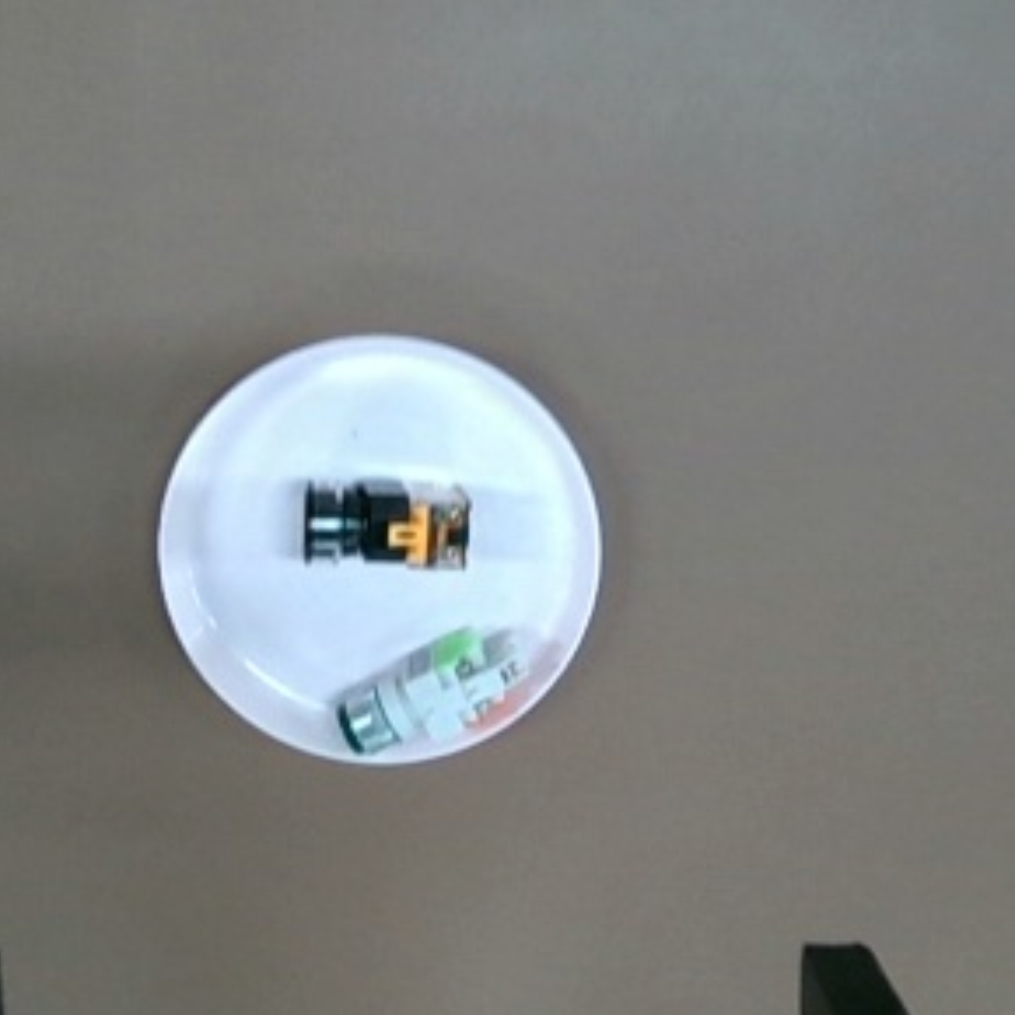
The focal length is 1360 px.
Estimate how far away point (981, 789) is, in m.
0.618
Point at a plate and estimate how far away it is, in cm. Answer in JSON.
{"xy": [285, 635], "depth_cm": 58.9}
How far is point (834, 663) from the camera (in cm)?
60.3
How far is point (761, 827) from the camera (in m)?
0.619
